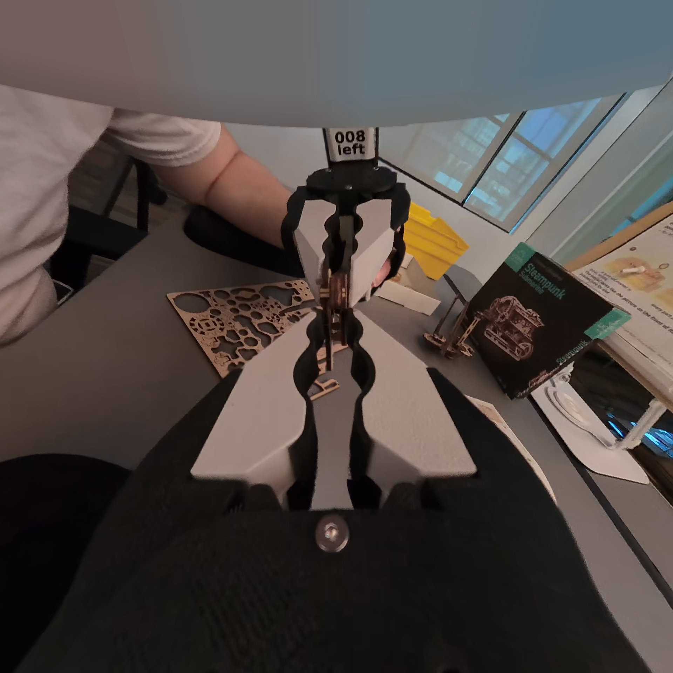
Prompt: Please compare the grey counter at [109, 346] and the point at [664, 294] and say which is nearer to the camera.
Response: the grey counter at [109, 346]

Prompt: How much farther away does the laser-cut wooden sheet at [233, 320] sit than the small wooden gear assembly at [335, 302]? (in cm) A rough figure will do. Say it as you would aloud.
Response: sixteen centimetres

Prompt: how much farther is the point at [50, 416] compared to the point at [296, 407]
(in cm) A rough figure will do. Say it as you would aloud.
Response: nine centimetres

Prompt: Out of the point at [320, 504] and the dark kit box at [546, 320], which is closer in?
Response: the point at [320, 504]

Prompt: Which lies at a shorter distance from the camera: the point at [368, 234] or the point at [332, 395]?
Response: the point at [368, 234]

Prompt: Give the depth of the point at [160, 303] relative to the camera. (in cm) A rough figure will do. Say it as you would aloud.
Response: twenty-seven centimetres

